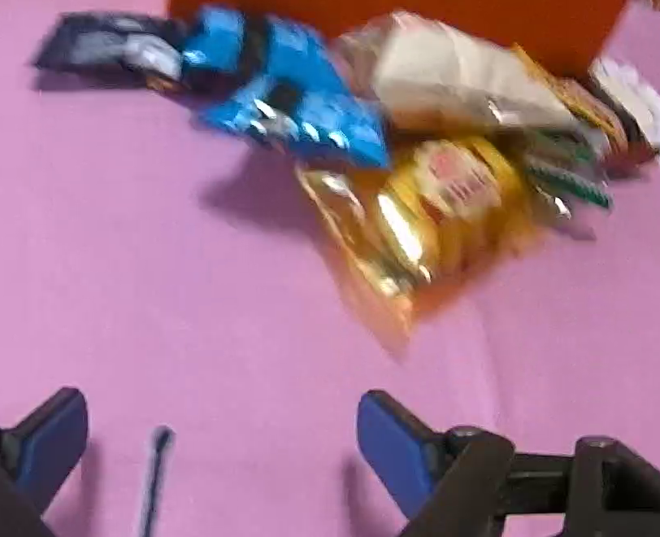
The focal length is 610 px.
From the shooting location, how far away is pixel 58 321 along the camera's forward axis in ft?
0.63

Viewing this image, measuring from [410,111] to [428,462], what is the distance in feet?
0.54

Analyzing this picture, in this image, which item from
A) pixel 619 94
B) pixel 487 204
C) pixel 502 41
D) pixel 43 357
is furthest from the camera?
pixel 619 94

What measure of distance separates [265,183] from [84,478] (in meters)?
0.14

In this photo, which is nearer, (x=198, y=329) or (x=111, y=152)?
(x=198, y=329)

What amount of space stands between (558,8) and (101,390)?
33.0 centimetres

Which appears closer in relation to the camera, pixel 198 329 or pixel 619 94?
pixel 198 329

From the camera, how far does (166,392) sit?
188mm

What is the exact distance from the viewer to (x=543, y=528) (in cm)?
19.0

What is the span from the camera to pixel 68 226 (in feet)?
0.70

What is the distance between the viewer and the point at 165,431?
0.591 feet

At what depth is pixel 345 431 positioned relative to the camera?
19.8 centimetres

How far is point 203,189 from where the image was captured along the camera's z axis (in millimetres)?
245

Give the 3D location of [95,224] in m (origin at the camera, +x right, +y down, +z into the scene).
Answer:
(-0.089, -0.017, 0.219)

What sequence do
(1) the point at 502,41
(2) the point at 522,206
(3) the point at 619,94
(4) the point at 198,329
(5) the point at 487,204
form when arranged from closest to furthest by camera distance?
(4) the point at 198,329
(5) the point at 487,204
(2) the point at 522,206
(1) the point at 502,41
(3) the point at 619,94

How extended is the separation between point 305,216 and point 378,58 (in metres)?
0.07

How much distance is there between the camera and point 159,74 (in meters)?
0.26

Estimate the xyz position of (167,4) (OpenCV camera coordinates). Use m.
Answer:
(-0.085, -0.144, 0.300)

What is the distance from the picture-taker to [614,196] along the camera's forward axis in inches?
13.08

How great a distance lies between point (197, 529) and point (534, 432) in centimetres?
13.0

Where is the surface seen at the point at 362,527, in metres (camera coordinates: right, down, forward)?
(0.012, 0.081, 0.180)

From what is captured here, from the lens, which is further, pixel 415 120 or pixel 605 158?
pixel 605 158

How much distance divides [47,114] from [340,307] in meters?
0.16
